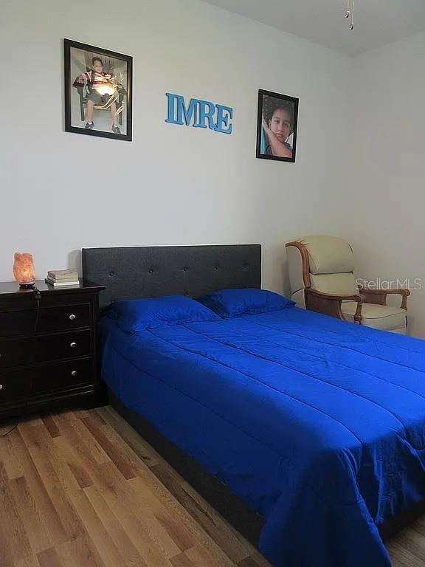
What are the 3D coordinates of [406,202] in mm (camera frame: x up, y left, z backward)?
(737, -1773, -4055)

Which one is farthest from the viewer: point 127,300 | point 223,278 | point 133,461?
point 223,278

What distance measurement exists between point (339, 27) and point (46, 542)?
4.12 m

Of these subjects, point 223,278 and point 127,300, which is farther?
point 223,278

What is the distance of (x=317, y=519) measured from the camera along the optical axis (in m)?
1.41

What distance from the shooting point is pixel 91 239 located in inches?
125

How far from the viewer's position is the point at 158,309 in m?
2.98

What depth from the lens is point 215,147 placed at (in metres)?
3.67

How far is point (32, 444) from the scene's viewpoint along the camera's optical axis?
247cm

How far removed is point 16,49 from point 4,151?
2.07 ft

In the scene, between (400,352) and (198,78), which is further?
(198,78)

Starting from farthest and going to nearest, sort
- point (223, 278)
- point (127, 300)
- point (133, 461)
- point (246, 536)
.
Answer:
1. point (223, 278)
2. point (127, 300)
3. point (133, 461)
4. point (246, 536)

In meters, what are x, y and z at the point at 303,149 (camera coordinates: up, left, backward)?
(1.27, -0.86, -4.22)

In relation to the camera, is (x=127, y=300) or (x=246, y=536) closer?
(x=246, y=536)

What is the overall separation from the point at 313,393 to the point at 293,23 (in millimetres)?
3229

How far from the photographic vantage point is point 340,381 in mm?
2002

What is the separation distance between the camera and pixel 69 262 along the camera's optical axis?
3.13 metres

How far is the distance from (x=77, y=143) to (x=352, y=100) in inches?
112

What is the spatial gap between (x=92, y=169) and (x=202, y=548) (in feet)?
8.00

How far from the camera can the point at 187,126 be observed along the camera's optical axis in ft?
11.4

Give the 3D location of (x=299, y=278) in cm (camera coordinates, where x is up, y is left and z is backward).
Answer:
(4, -76, -391)

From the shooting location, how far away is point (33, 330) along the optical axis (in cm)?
265

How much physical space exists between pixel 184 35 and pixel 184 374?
2.61 metres
